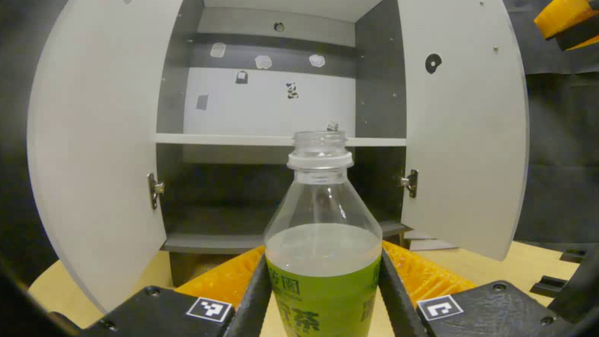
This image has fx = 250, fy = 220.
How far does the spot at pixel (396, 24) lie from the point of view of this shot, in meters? 0.416
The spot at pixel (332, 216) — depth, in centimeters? 10.1
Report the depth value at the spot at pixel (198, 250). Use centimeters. 35.5
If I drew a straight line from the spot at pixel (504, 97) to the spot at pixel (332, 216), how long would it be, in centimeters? 29.4
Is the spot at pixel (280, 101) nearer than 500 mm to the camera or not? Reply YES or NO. NO
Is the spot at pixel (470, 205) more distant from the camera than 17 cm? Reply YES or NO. YES
